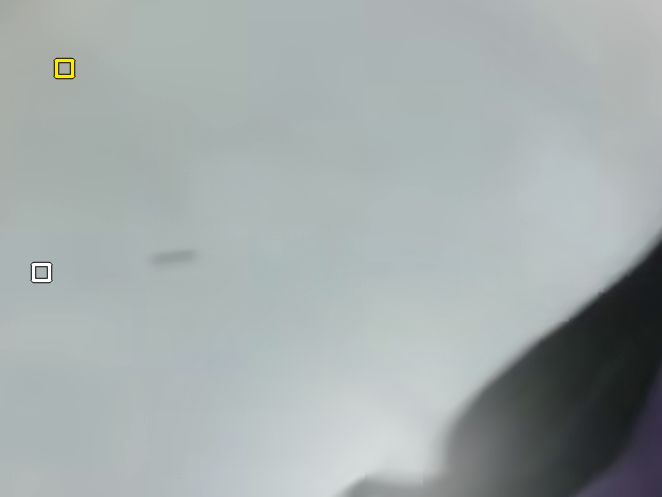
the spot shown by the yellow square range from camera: 0.328 metres
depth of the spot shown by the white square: 0.339 metres
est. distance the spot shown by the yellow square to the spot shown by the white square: 0.063 metres
